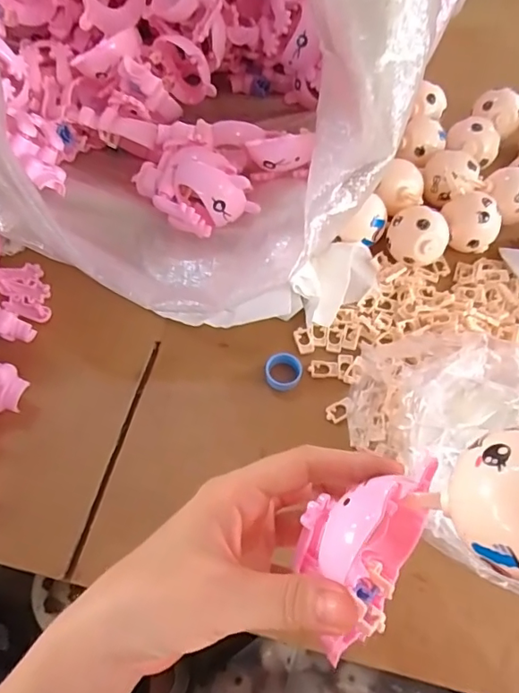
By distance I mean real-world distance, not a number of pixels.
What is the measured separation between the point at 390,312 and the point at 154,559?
0.279 meters

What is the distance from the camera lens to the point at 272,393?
383mm

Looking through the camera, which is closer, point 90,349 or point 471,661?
point 471,661

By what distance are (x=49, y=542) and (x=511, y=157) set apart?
52.6 cm

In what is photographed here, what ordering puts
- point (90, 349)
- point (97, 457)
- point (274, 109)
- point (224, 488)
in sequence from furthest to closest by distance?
point (274, 109) > point (90, 349) > point (97, 457) > point (224, 488)

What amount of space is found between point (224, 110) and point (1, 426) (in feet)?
1.232

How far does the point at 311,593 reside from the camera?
0.200 metres

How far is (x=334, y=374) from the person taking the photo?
39.0cm

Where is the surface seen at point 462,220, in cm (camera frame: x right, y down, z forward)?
(16.6, -10.3, 42.3)

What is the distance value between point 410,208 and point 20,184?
294 millimetres

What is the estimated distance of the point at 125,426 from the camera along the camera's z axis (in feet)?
1.216

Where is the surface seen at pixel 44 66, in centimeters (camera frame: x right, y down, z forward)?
(-19.8, -25.7, 47.5)

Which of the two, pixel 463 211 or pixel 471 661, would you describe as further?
pixel 463 211

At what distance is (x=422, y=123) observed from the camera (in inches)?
18.40

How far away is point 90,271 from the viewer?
35.3 centimetres

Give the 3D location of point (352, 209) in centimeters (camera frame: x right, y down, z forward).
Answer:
(6.2, -9.2, 34.8)

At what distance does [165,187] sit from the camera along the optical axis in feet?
1.328

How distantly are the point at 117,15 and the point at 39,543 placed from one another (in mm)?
454

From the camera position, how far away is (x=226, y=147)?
1.459ft

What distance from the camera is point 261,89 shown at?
537 millimetres

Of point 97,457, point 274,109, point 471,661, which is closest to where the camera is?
point 471,661

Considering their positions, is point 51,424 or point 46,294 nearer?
point 51,424

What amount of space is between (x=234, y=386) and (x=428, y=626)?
0.647ft
